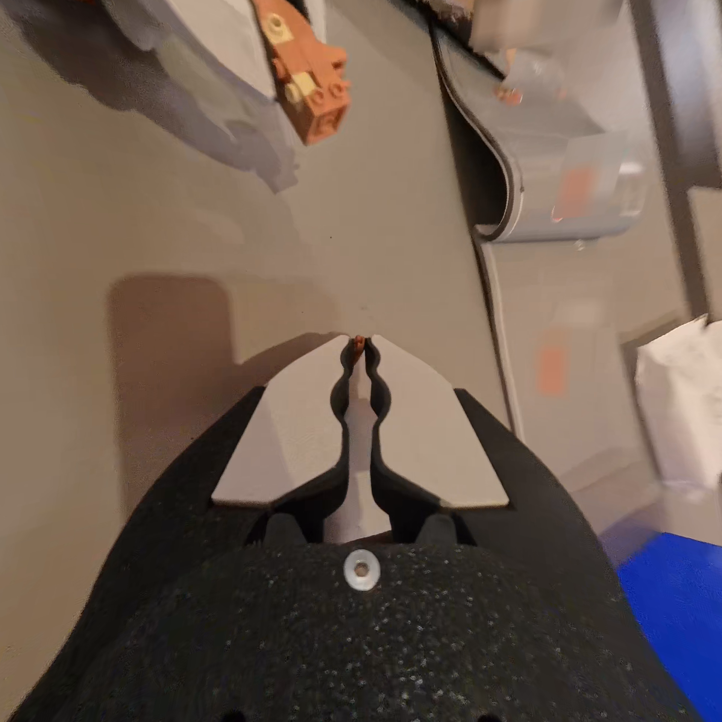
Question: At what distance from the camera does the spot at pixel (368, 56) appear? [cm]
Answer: 19.2 centimeters

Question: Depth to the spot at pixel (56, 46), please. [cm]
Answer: 13.4 centimeters

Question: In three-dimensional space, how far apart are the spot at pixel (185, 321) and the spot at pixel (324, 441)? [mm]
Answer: 106 millimeters

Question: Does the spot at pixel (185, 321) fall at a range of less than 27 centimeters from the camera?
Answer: Yes

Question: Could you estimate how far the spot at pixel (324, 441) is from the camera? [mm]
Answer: 77 millimeters

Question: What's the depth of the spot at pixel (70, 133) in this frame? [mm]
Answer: 133 millimeters

